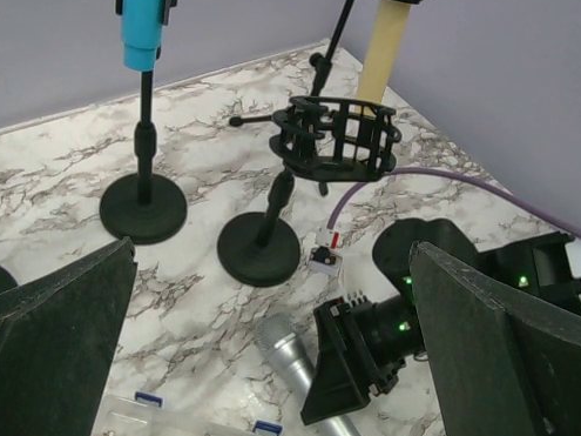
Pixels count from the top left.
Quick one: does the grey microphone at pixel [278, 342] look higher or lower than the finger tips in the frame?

lower

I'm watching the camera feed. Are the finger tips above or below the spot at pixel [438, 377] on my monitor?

above

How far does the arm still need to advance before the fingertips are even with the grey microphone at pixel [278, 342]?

4.5 inches

